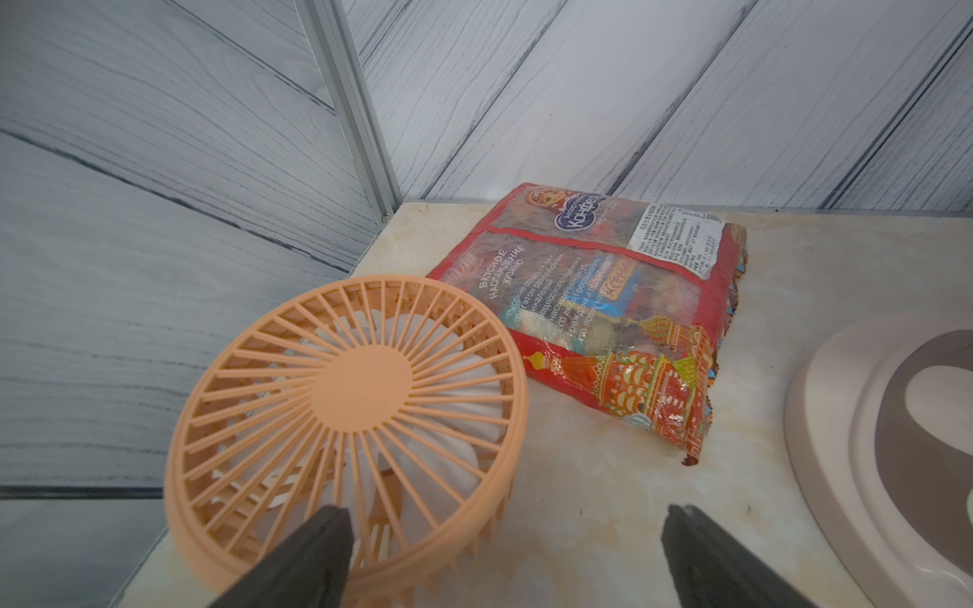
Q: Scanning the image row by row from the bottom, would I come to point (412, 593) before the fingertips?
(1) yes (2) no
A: (1)
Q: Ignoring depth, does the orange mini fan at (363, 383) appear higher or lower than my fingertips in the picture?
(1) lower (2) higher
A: (2)
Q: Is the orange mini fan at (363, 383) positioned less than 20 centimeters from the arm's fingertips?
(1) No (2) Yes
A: (2)
